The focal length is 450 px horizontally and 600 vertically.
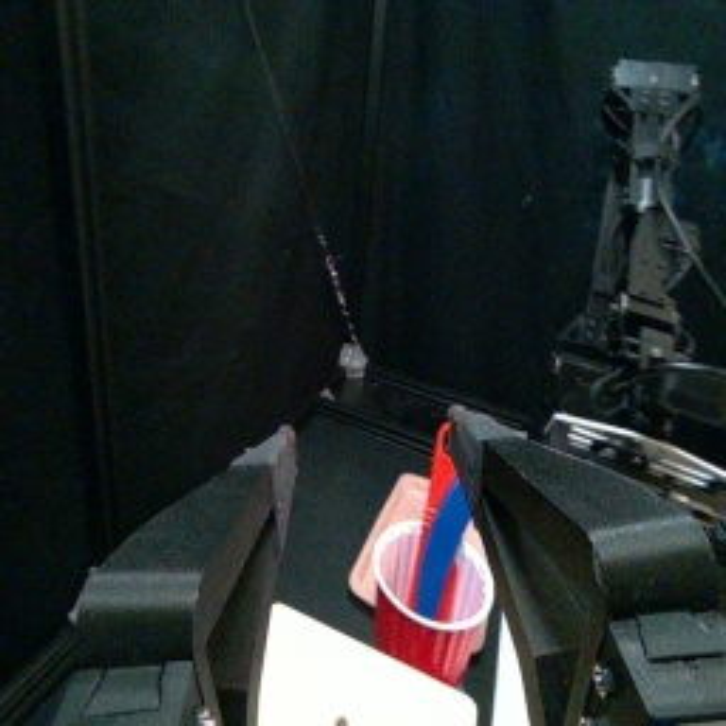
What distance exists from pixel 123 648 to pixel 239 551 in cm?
2.6

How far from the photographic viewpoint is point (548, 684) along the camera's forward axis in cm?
9.9

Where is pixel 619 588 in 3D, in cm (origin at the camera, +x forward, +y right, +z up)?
(7.1, 4.2, -2.7)

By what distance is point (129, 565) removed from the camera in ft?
0.248

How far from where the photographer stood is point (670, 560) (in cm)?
7.2

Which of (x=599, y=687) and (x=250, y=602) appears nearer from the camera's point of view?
(x=599, y=687)

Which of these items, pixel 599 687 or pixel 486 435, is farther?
pixel 486 435

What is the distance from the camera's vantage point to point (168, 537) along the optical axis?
0.274ft

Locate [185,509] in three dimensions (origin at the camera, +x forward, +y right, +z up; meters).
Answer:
(0.094, -0.038, -0.023)

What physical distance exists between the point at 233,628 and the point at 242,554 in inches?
0.82

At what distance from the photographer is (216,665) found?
0.099 meters

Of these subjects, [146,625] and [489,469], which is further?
[489,469]

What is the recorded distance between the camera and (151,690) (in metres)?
0.067

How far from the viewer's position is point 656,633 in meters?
0.070

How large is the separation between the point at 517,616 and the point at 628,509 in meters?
0.038

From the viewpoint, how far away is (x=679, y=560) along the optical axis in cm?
7.2

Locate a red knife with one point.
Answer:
(440, 480)
